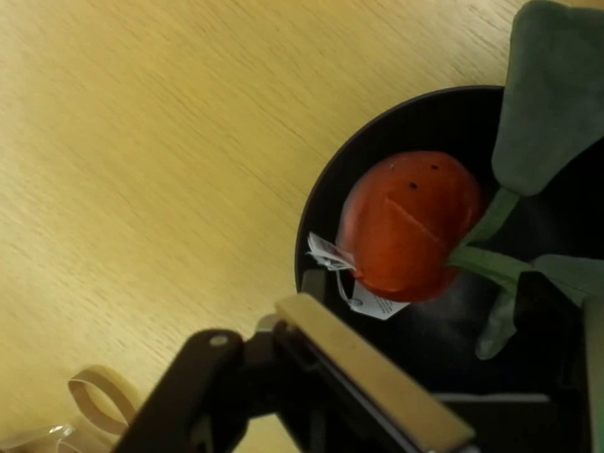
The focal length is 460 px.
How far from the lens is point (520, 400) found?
92 millimetres

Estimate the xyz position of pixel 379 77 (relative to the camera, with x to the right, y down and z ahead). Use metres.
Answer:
(0.046, -0.088, 0.271)

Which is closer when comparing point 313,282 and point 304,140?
point 313,282

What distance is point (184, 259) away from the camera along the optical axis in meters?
0.315

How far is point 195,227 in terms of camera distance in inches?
12.20

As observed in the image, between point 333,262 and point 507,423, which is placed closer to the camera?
point 507,423

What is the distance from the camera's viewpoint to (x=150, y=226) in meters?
0.316

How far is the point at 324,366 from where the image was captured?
95 mm

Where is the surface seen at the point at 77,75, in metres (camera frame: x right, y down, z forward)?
(-0.144, -0.097, 0.311)

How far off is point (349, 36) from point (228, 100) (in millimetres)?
84

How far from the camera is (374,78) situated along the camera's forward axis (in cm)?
27.2

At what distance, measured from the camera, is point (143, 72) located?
30.1 cm

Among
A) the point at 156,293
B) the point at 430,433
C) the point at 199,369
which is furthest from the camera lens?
the point at 156,293

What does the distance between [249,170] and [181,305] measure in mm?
104

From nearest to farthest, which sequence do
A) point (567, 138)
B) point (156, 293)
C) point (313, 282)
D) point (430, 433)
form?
point (430, 433) < point (313, 282) < point (567, 138) < point (156, 293)

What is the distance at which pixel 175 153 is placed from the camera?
305mm

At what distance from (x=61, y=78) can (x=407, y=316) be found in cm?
26.9

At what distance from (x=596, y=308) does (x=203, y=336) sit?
10.1cm

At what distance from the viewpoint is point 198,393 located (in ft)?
0.302

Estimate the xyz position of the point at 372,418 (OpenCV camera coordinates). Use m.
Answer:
(0.012, 0.034, 0.080)

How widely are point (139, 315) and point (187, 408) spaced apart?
258 millimetres

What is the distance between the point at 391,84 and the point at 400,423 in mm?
230

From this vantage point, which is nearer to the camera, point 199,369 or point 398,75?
point 199,369
